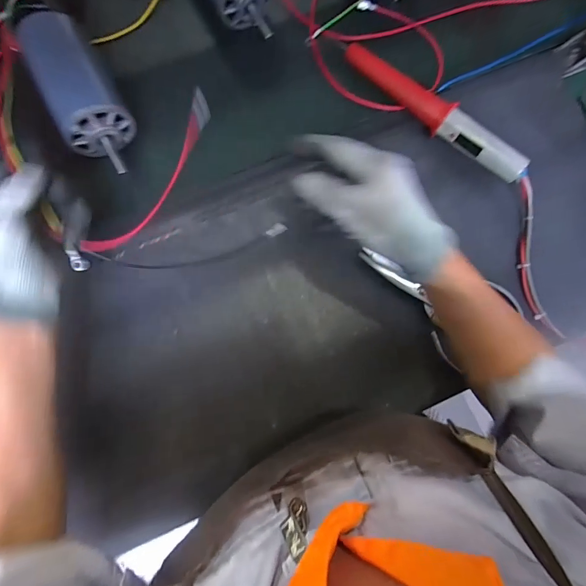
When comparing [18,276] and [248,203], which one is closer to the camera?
[18,276]

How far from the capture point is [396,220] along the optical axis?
0.933 ft

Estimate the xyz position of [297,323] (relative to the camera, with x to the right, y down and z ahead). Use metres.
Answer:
(0.005, 0.036, 0.422)

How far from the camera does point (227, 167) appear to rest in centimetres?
43.1

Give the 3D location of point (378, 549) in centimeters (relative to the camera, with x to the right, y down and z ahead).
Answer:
(4.6, 13.7, 19.2)

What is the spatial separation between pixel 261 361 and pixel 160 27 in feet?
1.489

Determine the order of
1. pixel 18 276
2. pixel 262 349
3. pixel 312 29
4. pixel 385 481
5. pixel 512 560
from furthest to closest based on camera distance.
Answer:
pixel 312 29
pixel 262 349
pixel 18 276
pixel 385 481
pixel 512 560

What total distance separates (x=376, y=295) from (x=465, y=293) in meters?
0.132

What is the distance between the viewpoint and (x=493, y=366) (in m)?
0.325

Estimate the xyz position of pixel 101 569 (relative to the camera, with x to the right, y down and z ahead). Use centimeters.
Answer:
(-14.7, 21.3, 27.7)

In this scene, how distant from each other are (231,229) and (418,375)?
0.897ft

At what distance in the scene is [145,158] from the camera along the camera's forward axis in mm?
440

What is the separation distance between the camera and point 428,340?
0.414 meters

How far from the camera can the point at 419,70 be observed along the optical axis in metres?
0.464

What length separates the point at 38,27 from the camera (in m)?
0.391

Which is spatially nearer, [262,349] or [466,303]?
[466,303]

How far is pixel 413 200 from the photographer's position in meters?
0.292

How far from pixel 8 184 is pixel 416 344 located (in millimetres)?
420

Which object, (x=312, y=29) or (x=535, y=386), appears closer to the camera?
(x=535, y=386)

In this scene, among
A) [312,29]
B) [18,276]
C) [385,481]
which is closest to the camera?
[385,481]

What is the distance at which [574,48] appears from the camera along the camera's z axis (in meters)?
0.476

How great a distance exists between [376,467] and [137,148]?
43.2 cm
